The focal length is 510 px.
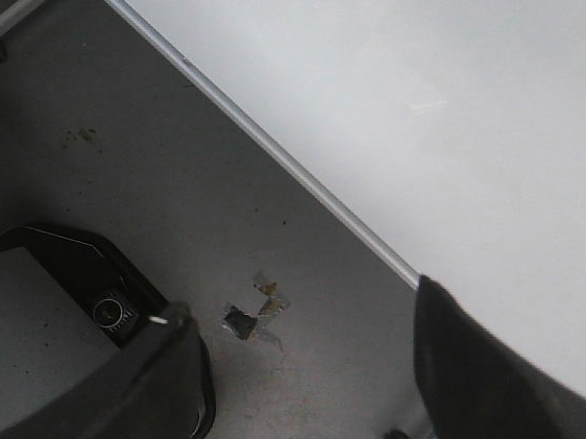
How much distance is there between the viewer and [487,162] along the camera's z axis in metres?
0.355

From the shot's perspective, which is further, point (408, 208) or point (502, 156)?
point (408, 208)

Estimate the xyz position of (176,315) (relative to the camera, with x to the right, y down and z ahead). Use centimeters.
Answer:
(-2.3, 1.9, 10.4)

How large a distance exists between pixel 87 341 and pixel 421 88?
675 millimetres

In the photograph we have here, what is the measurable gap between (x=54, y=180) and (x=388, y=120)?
0.919 metres

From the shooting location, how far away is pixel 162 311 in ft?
3.351

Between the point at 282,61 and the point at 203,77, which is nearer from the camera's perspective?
the point at 282,61

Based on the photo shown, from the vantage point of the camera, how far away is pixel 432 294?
0.110 metres

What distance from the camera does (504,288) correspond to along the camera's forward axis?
408 millimetres

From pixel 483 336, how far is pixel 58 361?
2.449 feet

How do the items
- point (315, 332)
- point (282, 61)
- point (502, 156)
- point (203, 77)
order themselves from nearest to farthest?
point (502, 156) < point (282, 61) < point (203, 77) < point (315, 332)

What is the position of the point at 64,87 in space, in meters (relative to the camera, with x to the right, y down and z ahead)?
(-0.503, -0.292, 1.133)

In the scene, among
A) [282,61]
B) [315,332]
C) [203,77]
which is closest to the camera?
[282,61]

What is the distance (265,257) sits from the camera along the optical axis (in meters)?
1.110

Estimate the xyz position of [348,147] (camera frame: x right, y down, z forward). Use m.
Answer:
(0.046, -0.059, 0.417)

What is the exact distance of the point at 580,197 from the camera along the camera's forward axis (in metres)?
0.333

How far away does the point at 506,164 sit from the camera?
34.9 centimetres

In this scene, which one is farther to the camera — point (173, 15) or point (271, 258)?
point (271, 258)

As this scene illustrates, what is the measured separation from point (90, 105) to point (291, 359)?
2.292ft

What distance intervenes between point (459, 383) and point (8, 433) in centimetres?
6.8

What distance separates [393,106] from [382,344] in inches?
31.88

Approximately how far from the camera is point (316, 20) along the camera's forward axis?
368 mm

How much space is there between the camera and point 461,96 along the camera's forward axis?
13.34 inches
